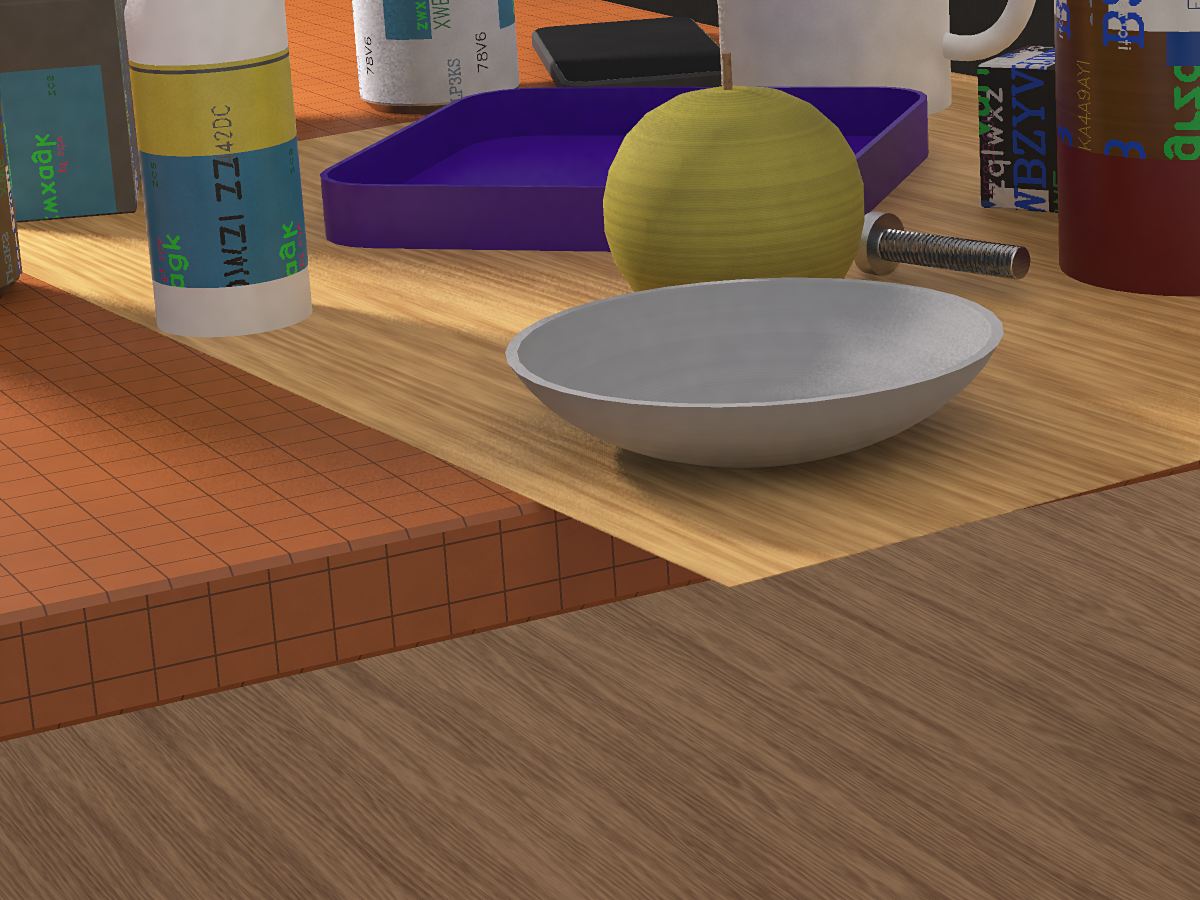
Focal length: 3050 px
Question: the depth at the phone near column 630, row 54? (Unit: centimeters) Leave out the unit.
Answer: 129.4

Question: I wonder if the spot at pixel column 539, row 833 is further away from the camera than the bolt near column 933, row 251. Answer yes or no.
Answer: Yes

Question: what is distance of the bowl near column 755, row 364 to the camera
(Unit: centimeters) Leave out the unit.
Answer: 80.9

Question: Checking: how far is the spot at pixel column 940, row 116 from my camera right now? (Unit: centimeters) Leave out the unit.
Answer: 116.2

